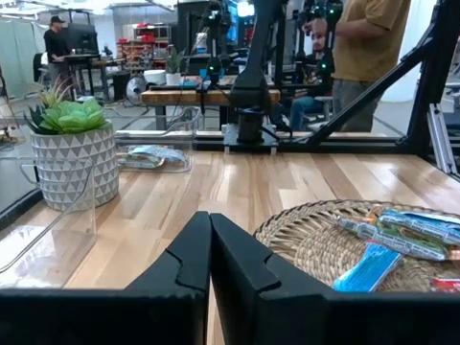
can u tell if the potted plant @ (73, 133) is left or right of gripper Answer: left
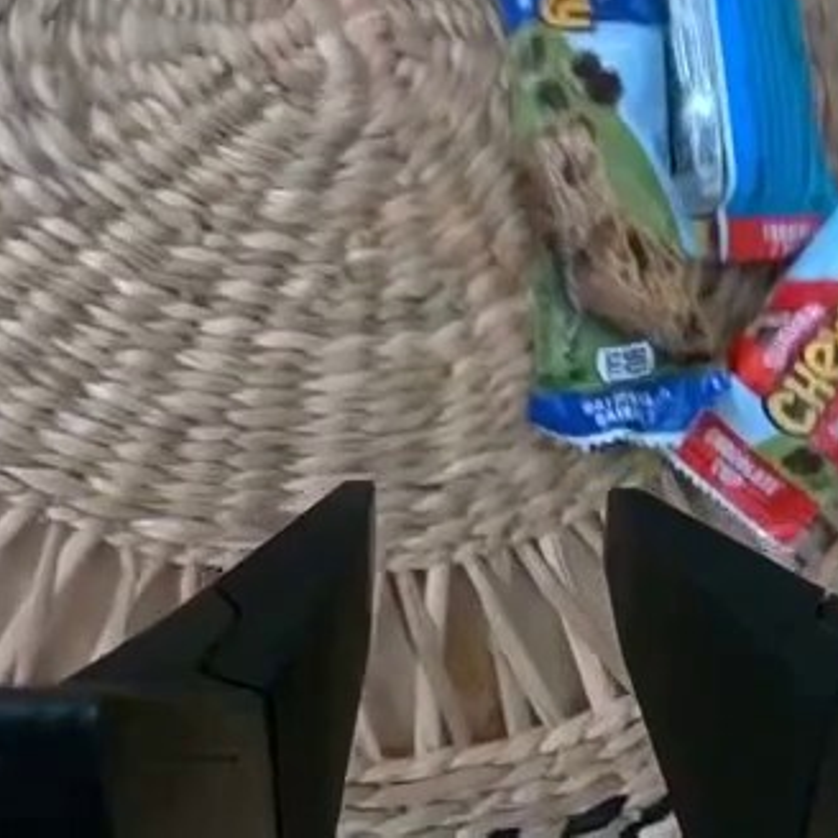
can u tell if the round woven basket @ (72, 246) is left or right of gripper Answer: left
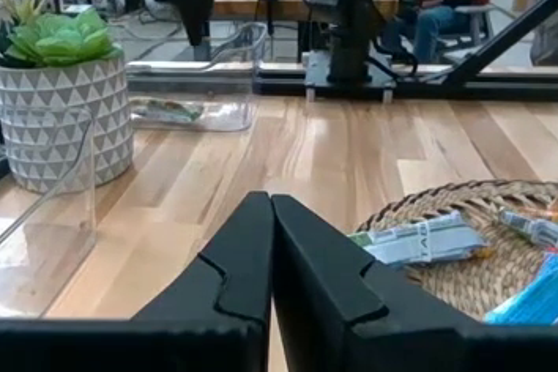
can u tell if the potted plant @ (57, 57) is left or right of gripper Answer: left
